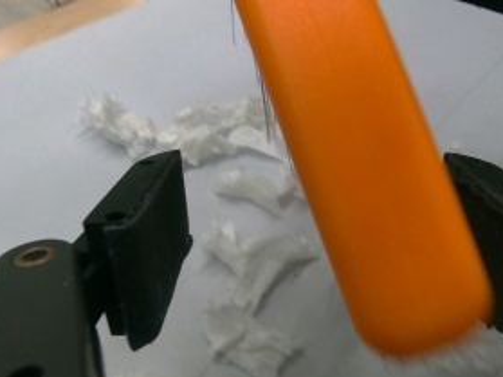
> Does the white paper scrap @ (247, 345) fit in 4 cm of space side to side?
A) No
B) Yes
B
> Along its longest axis, how long is the white paper scrap @ (247, 345)?
A) 3.7 cm
B) 1.3 cm
C) 1.8 cm
D) 2.6 cm
A
> What's the camera's distance to the white paper scrap @ (247, 345)?
A) 16.3 cm
B) 35.0 cm
C) 161.7 cm
D) 75.2 cm
A
